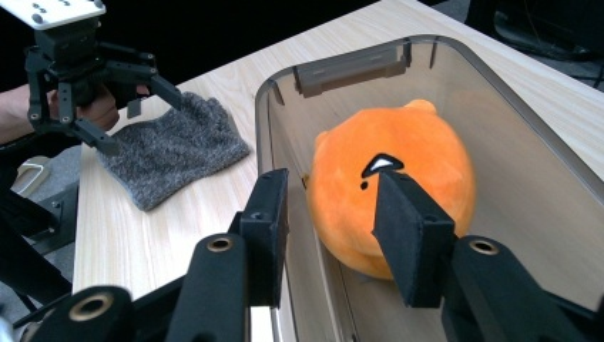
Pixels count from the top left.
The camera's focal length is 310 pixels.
[request] The grey fuzzy cloth near (171, 150) is how far from the camera? (in centimeters)
[reply] 35.9 cm
[request] How far is the grey fuzzy cloth near (171, 150) away from the round orange plush toy near (429, 150)? (in centimeters)
[reply] 28.2 cm
[request] depth from camera for pixel (385, 214)
(in centimeters)
[reply] 9.8 cm
